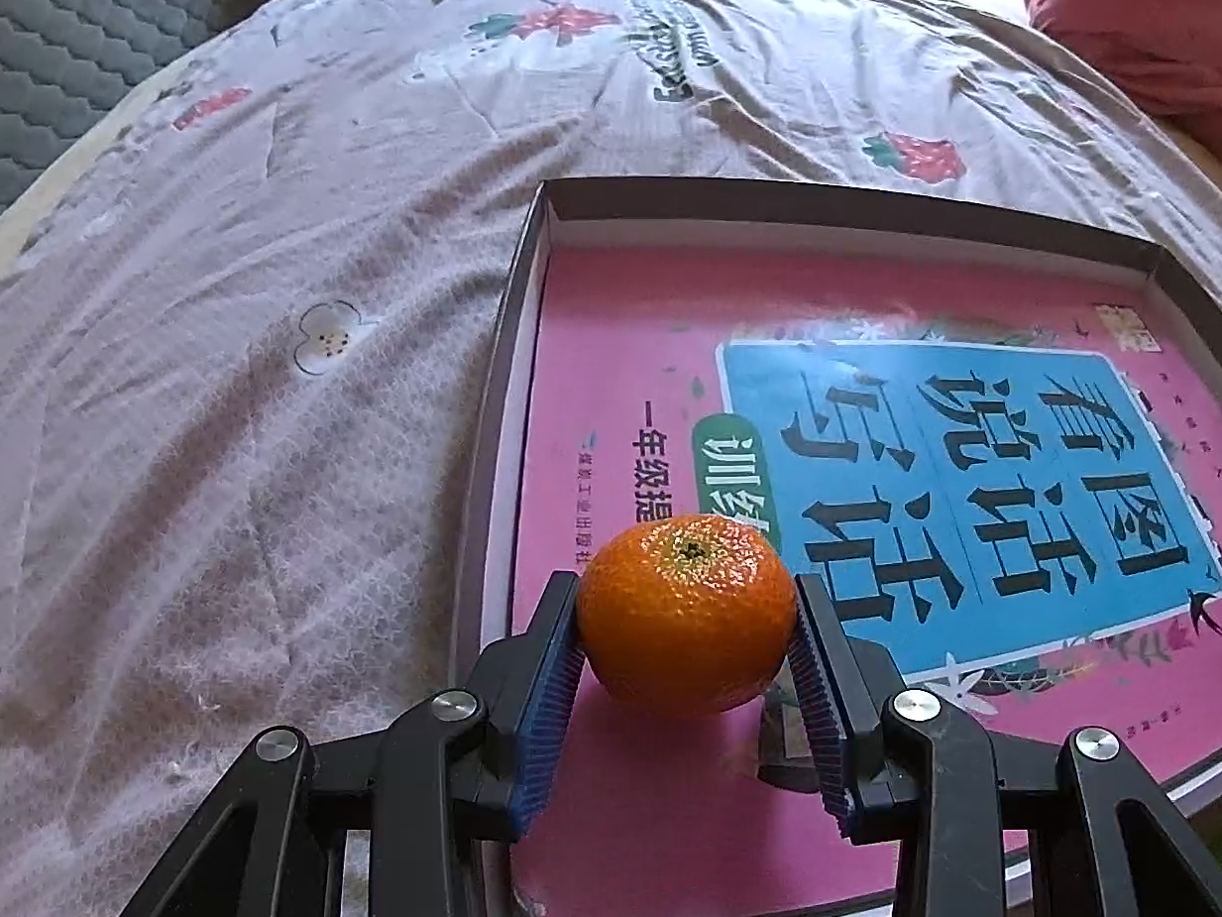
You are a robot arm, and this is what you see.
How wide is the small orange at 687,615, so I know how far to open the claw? 38 millimeters or so.
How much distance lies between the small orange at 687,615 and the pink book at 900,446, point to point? Around 106 millimeters.
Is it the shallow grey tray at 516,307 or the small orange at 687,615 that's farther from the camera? Probably the shallow grey tray.
